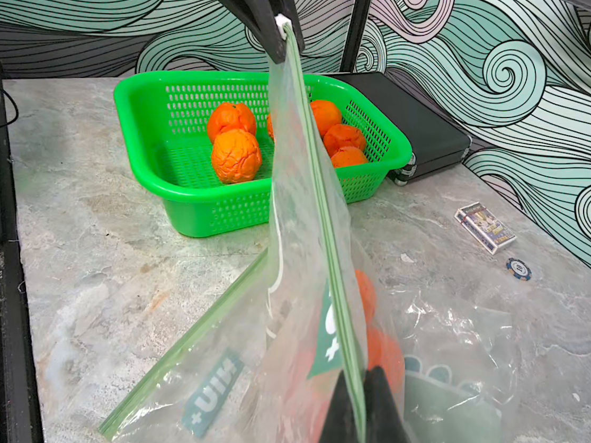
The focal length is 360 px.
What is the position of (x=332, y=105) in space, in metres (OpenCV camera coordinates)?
(0.068, -0.188, 0.599)

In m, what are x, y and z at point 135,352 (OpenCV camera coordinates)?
(-0.138, 0.107, 0.362)

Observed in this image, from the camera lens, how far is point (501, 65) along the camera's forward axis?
23.76 inches

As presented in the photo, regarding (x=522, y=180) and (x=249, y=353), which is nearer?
(x=249, y=353)

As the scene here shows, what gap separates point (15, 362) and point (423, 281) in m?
0.421

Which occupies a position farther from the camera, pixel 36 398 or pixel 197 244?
pixel 197 244

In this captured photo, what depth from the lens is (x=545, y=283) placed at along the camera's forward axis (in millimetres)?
518

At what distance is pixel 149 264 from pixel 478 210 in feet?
1.744

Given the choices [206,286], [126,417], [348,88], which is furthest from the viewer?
[348,88]

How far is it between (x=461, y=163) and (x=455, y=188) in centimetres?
10.3

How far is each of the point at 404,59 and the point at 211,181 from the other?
53.9 centimetres

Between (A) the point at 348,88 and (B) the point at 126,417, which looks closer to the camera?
(B) the point at 126,417

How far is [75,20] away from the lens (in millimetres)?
631

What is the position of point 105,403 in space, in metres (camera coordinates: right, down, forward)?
(-0.148, 0.134, 0.333)

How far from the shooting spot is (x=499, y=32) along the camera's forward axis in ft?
1.937

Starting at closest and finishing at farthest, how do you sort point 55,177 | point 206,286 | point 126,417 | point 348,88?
point 126,417 → point 206,286 → point 55,177 → point 348,88

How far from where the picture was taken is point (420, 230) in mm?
547

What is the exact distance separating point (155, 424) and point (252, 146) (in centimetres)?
30.5

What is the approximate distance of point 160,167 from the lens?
1.722 ft

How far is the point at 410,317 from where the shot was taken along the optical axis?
0.433 meters

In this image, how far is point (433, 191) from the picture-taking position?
0.629m

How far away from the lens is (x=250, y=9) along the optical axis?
0.710ft

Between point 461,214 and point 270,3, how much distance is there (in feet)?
1.636
